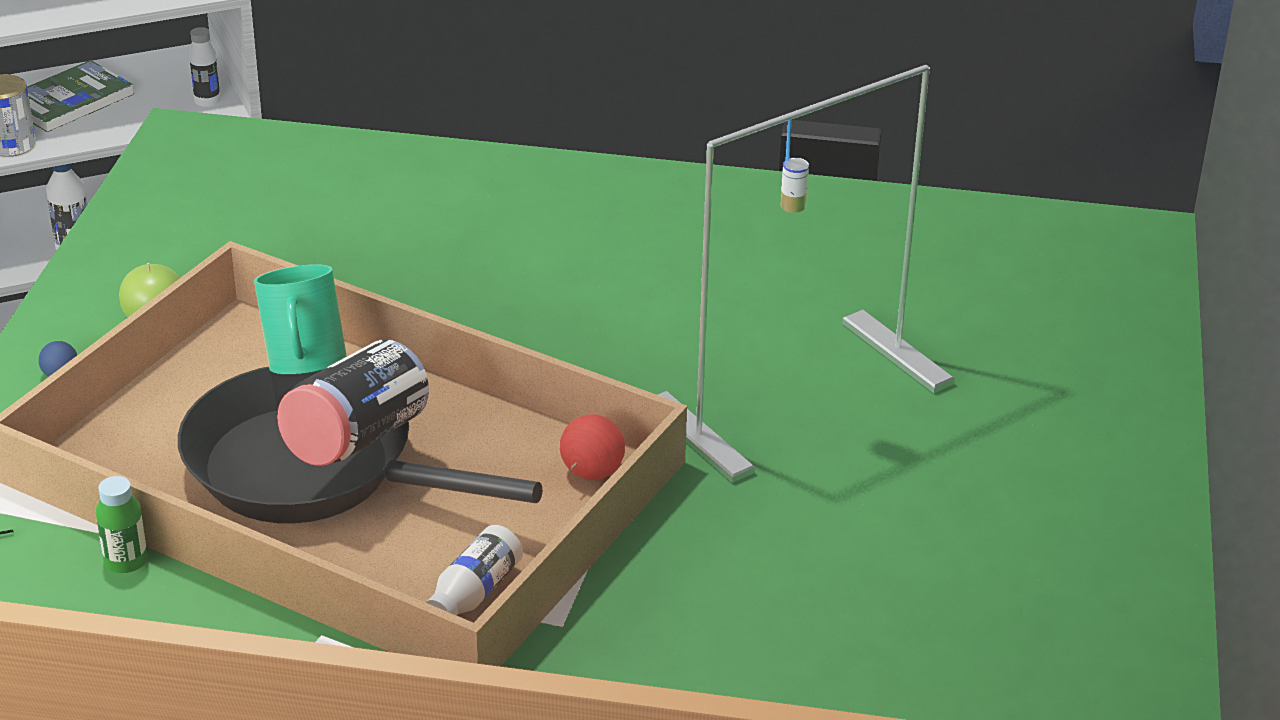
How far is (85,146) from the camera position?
3.609m

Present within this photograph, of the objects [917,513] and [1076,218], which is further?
[1076,218]

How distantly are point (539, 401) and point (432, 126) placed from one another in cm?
217.3

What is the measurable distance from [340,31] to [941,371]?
2632 mm

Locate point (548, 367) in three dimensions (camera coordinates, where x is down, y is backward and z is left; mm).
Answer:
(8, -2448, 98)

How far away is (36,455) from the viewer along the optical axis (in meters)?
2.322

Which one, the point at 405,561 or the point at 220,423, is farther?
the point at 220,423

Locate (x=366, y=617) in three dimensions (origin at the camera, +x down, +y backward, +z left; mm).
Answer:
(245, -2179, 261)

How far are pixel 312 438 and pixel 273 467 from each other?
0.140 meters

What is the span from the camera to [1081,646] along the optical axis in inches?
87.08

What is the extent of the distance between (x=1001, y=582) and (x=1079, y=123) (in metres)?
2.498

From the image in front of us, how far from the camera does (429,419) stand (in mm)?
2477

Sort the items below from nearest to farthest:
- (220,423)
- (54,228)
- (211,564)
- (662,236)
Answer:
(211,564) → (220,423) → (662,236) → (54,228)

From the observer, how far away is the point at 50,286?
267.5 centimetres

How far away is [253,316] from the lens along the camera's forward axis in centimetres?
262.6

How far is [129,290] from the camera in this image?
2.572m

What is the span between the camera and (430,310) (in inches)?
104.26
